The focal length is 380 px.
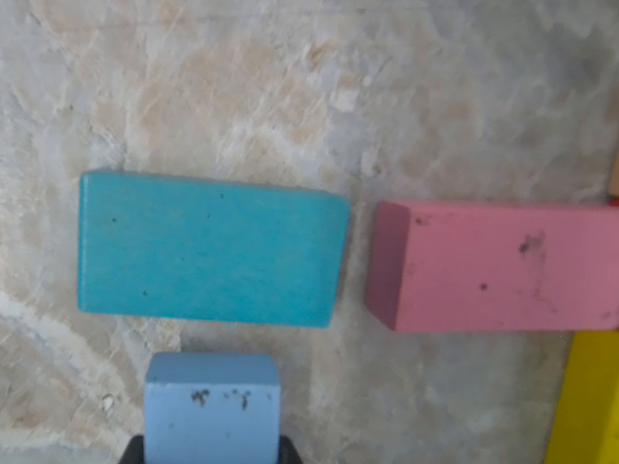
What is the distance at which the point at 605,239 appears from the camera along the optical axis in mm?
115

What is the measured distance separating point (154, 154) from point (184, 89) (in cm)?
1.6

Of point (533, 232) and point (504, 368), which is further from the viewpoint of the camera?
point (504, 368)

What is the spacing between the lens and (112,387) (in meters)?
0.096

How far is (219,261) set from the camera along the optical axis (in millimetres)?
84

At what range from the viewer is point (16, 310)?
0.083m

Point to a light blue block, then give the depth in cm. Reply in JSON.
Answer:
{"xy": [212, 402], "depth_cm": 7.7}

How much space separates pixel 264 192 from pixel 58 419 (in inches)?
3.28

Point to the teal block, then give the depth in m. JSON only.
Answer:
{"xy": [212, 249], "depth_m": 0.083}

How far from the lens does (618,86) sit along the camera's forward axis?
0.125 m

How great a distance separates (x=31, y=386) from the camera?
0.290 ft

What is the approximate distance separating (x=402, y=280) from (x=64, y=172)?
86mm

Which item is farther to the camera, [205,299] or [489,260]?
[489,260]

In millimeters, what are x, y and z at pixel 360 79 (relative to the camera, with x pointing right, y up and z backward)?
(11, 35, -101)

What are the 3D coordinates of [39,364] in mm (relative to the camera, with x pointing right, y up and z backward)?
(-73, -34, -88)

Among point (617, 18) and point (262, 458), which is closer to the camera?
point (262, 458)

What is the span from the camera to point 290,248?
0.292 feet

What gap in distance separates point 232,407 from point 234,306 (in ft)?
0.067

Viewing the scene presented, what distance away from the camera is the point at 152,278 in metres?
0.080
